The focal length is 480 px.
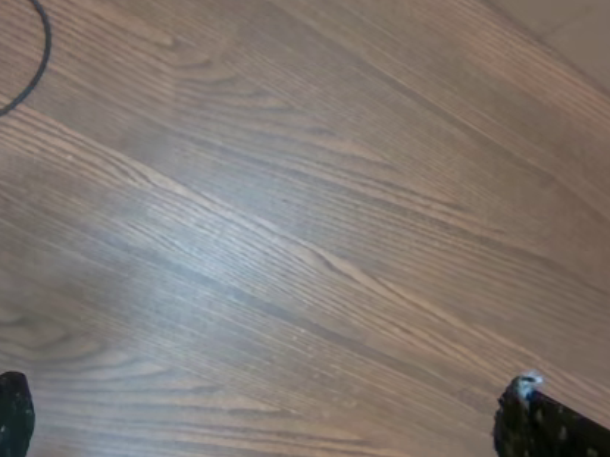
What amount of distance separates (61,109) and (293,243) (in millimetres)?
247

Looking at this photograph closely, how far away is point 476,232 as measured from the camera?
1.902 ft

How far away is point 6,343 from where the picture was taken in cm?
37.5

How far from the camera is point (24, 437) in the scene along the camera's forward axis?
90 millimetres

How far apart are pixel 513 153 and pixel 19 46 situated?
0.55 m

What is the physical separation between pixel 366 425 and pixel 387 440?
31 mm

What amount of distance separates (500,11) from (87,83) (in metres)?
0.50

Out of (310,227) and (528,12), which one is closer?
(310,227)

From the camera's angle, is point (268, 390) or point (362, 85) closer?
point (268, 390)

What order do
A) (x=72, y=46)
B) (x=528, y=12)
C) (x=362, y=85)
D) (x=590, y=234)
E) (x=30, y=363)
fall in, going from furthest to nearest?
(x=590, y=234) → (x=528, y=12) → (x=362, y=85) → (x=72, y=46) → (x=30, y=363)

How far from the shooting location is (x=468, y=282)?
57.1cm

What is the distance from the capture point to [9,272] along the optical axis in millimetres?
379

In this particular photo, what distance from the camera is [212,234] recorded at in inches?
17.74

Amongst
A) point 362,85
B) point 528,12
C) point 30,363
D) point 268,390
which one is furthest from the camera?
point 528,12

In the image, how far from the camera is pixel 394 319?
527 millimetres

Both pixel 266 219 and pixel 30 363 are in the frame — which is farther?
pixel 266 219

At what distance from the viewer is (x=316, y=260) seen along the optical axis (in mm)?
493

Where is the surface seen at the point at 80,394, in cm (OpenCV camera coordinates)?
(-19.4, 14.3, 39.5)

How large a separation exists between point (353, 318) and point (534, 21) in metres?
0.44

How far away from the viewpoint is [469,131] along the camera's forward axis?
584 millimetres

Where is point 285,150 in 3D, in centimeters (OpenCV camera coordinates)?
(-2.0, -7.9, 48.6)

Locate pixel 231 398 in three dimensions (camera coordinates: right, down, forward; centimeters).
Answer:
(-7.1, 16.3, 45.0)

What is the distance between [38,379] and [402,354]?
0.36 meters
